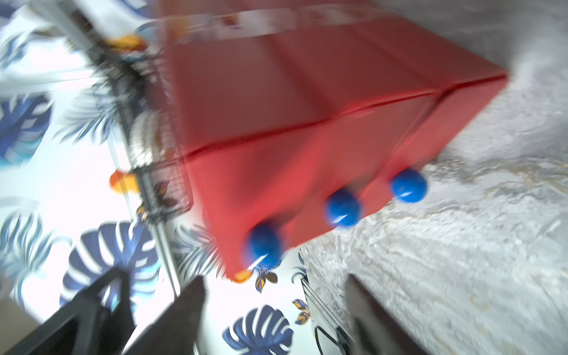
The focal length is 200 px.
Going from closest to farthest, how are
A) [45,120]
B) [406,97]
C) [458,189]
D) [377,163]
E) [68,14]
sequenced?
[406,97]
[377,163]
[458,189]
[68,14]
[45,120]

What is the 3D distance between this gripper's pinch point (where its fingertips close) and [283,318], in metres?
0.711

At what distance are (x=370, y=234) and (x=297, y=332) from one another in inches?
22.54

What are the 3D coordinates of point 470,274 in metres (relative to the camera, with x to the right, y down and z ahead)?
(0.192, 0.092, 0.195)

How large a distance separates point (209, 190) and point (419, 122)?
133 millimetres

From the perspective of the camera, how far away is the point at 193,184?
0.083 metres

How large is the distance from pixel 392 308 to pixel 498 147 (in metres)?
0.269

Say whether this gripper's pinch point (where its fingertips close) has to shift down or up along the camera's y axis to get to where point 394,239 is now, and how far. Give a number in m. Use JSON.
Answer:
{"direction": "down", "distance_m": 0.034}

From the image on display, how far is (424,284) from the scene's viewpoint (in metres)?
0.246

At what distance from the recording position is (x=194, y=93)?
9.1cm

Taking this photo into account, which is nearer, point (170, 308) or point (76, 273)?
point (170, 308)

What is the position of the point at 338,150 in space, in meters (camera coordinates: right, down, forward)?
(0.035, -0.012, 0.110)

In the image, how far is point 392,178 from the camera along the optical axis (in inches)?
7.33

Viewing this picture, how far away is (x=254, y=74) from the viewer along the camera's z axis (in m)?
0.103

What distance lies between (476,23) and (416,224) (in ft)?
0.603

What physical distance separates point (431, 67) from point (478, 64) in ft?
0.136

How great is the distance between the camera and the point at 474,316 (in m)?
0.201

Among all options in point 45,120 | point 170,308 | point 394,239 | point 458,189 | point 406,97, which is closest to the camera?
point 170,308

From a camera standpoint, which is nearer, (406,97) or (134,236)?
(406,97)

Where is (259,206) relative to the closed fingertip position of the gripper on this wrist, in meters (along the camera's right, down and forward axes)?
(-0.010, -0.033, 0.023)

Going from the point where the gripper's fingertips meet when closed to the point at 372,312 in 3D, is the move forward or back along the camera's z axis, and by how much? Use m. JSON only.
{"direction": "back", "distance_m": 0.019}

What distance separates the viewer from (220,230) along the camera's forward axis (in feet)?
0.391

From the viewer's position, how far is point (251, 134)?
0.261ft

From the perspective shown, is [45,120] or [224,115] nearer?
[224,115]

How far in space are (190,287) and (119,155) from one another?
61.5 centimetres

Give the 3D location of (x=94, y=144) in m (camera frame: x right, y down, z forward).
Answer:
(-0.484, -0.072, 0.532)

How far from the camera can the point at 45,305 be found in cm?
49.2
